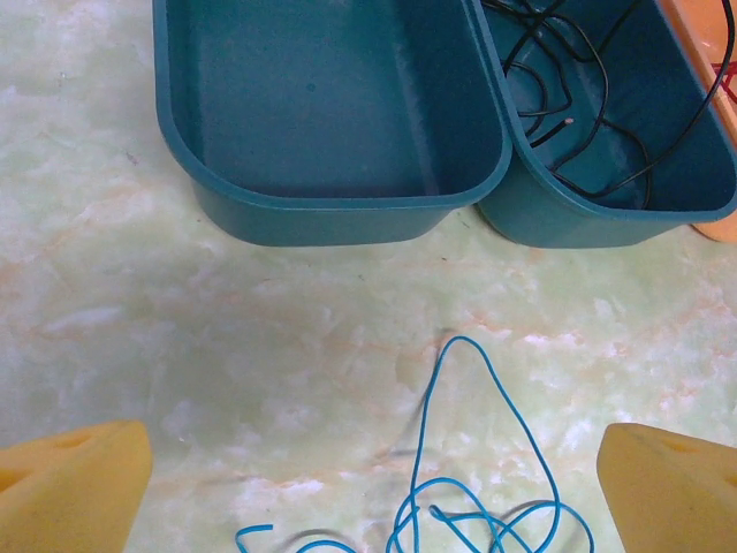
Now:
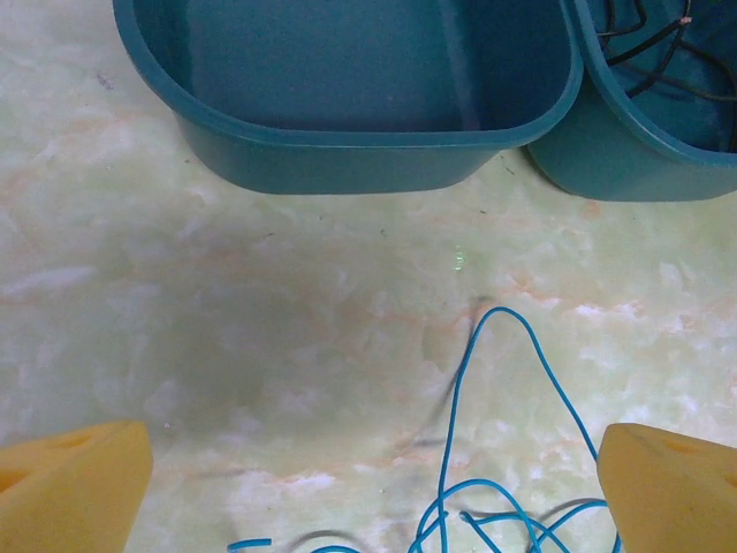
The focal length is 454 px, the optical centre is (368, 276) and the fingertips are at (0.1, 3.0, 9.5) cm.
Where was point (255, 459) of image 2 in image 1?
[255, 467]
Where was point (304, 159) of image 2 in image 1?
[296, 219]
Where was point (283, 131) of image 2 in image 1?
[280, 198]
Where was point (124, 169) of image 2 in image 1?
[147, 228]
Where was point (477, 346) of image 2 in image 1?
[442, 370]
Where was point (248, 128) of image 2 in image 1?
[251, 195]
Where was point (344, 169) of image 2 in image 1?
[329, 227]
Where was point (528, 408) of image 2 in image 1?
[487, 422]
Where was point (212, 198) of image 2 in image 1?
[219, 250]
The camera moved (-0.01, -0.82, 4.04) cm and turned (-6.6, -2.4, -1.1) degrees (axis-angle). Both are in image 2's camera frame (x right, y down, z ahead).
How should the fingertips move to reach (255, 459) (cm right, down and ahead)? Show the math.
In image 1: (255, 467)
Lens distortion: small
Without the rotation = (255, 467) rotated by (6.6, 2.4, 1.1) degrees = (276, 405)
Parallax in y = 405 - 459 = -54 px
Pixels from centre = 405 - 276 = 129 px
Depth = (focal length * move down - pixels from centre * move ahead) / parallax = (454 * (-0.82) - 129 * 4.04) / (-54) = (-372.28 - 521.16) / (-54) = -893.44 / (-54) = 16.5 cm
Right of the camera = (x - centre x) * depth / focal length = (255 - 368) * 16.5 / 454 = -4.1 cm
Down from the camera = (y - centre y) * depth / focal length = (459 - 276) * 16.5 / 454 = 6.7 cm
Offset = (right, down, depth) - fingertips = (-4.1, 6.7, 16.5) - (0.1, 3.0, 9.5) = (-4.2, 3.7, 7.0) cm
Between the fingers? no
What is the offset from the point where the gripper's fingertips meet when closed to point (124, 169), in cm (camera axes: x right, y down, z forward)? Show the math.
In image 1: (147, 228)
Lens distortion: small
Without the rotation = (147, 228) rotated by (6.6, 2.4, 1.1) degrees = (168, 172)
Parallax in x = 168 - 124 = 44 px
Pixels from centre = 168 - 368 = -200 px
Depth = (focal length * move right - pixels from centre * move ahead) / parallax = (454 * (-0.01) - (-200) * 4.04) / 44 = (-4.54 - (-808)) / 44 = 803.46 / 44 = 18.3 cm
Right of the camera = (x - centre x) * depth / focal length = (124 - 368) * 18.3 / 454 = -9.8 cm
Down from the camera = (y - centre y) * depth / focal length = (169 - 276) * 18.3 / 454 = -4.3 cm
Offset = (right, down, depth) - fingertips = (-9.8, -4.3, 18.3) - (0.1, 3.0, 9.5) = (-9.9, -7.3, 8.8) cm
Between the fingers? no
